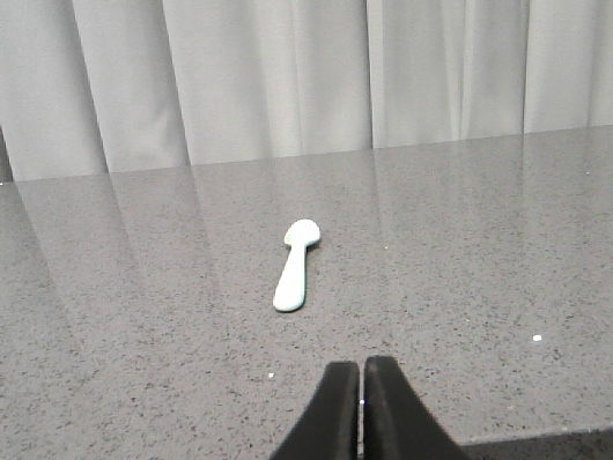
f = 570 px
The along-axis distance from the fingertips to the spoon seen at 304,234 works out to 0.387 metres.
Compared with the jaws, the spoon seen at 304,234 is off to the left.
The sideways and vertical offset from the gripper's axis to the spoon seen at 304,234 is 0.041 metres to the left and 0.102 metres down.
